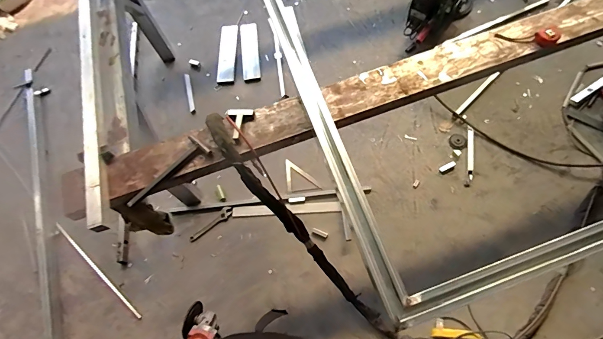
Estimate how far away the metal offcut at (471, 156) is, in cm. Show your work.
Opposite edges: (470, 127), (470, 180)
Physical span ≈ 27.3 cm
Apparent span = 180 - 127 = 53 px
Focal length ≈ 340 px
Depth = focal length * physical span / apparent span = 340 * 27.3 / 53 = 175.1 cm
